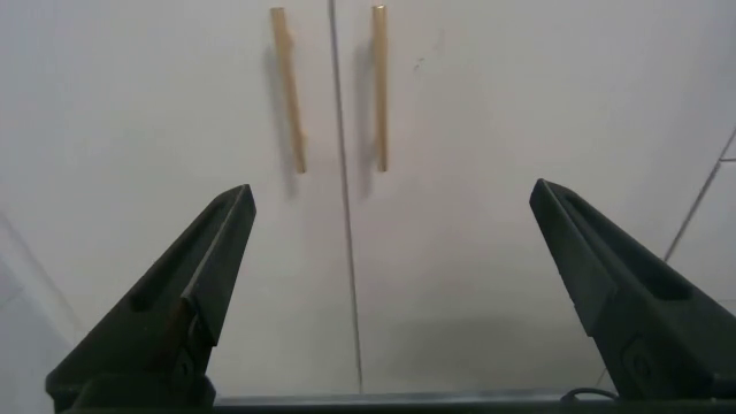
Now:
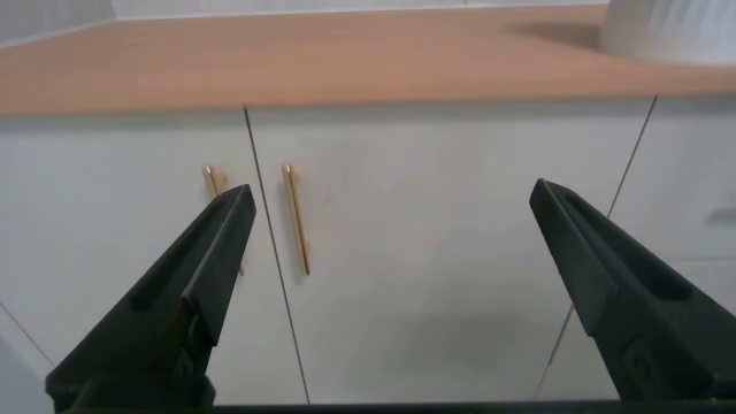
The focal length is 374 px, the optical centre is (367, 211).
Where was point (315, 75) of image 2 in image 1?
out of view
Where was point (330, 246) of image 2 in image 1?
[415, 138]
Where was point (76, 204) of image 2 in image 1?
[104, 70]
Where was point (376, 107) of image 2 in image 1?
out of view
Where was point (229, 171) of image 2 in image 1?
[306, 17]
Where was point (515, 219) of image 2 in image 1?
[645, 99]
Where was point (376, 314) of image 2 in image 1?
[454, 239]
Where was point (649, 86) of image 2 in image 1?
out of view
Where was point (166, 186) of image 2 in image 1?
[222, 42]
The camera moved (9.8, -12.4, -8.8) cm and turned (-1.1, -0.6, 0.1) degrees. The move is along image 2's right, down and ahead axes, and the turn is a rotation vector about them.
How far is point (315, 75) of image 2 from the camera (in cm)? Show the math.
Match in image 1: out of view, so can't triangulate
Estimated depth ≈ 36.6 cm
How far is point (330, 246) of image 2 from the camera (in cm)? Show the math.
Match in image 1: (415, 138)
Lens distortion: small
Corrected for the turn = (415, 138) rotated by (1.1, 0.6, -0.1) degrees = (419, 130)
Disparity in y = 130 − 246 = -116 px
Pixels from centre = 130 − 211 = -81 px
Depth = (focal length × move down − pixels from centre × move ahead) / disparity = (374 × (-12.4) − (-81) × (-8.8)) / (-116) = (-4637.6 − 712.8) / (-116) = -5350.4 / (-116) = 46.1 cm
